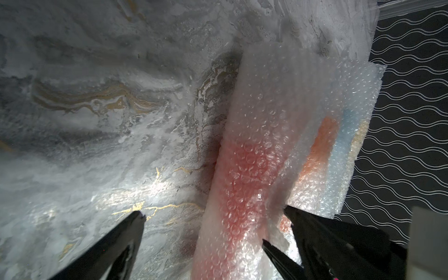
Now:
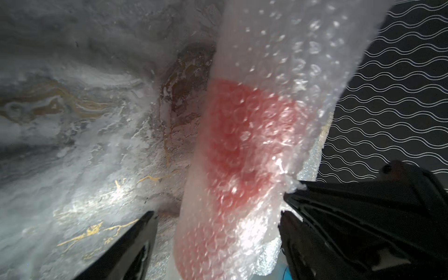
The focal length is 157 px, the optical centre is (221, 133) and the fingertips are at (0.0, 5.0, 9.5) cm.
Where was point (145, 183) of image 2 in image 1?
[178, 173]
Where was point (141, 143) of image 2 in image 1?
[178, 137]
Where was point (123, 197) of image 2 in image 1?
[161, 182]
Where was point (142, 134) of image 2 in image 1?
[179, 130]
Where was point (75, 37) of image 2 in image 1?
[137, 50]
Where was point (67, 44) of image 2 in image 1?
[132, 56]
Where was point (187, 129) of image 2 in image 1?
[215, 128]
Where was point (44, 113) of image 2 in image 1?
[113, 108]
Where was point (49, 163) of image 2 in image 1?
[113, 147]
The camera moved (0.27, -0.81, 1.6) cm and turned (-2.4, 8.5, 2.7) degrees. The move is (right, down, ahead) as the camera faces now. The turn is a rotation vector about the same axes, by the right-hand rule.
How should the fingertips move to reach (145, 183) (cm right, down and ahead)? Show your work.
Match in image 1: (178, 173)
Lens distortion: small
Without the rotation = (178, 173) rotated by (2.4, -8.5, -2.7) degrees = (154, 171)
Shift in y = 171 - 183 = -12 px
Pixels from centre = 171 - 133 = 38 px
Depth = (focal length · move down - pixels from centre · move ahead) / shift = (157 · (-0.81) - 38 · 1.6) / (-12) = (-127.17 - 60.8) / (-12) = -187.97 / (-12) = 15.7 cm
Right of the camera ≈ -7.6 cm
Down from the camera ≈ 4.7 cm
Offset = (right, down, depth) - fingertips = (-7.6, 4.7, 15.7) - (0.0, 5.0, 9.5) = (-7.6, -0.3, 6.2) cm
Between the fingers? no
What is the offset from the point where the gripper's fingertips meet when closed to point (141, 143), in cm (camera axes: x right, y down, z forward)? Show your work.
Match in image 1: (178, 137)
Lens distortion: small
Without the rotation = (178, 137) rotated by (2.4, -8.5, -2.7) degrees = (152, 133)
Shift in x = 152 - 141 = 11 px
Pixels from centre = 152 - 221 = -69 px
Depth = (focal length · move right - pixels from centre · move ahead) / shift = (157 · 0.27 - (-69) · 1.6) / 11 = (42.39 - (-110.4)) / 11 = 152.79 / 11 = 13.9 cm
Right of the camera = (x - centre x) · depth / focal length = (141 - 221) · 13.9 / 157 = -7.1 cm
Down from the camera = (y - centre y) · depth / focal length = (143 - 133) · 13.9 / 157 = 0.9 cm
Offset = (right, down, depth) - fingertips = (-7.1, 0.9, 13.9) - (0.0, 5.0, 9.5) = (-7.1, -4.1, 4.4) cm
Between the fingers? no
